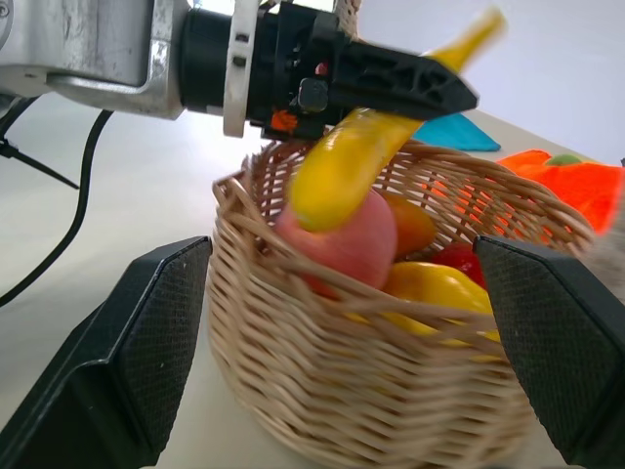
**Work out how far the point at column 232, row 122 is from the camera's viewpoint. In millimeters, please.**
It's roughly 171 millimeters from the lens.

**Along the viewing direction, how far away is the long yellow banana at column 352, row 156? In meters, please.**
I'd estimate 0.157 meters.

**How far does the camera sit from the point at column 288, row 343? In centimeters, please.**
Approximately 14.9 centimeters.

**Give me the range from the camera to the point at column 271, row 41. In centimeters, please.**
15.7 centimeters.

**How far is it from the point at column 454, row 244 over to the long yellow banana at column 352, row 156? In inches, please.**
I get 6.1 inches.

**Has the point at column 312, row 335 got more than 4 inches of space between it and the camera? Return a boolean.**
true

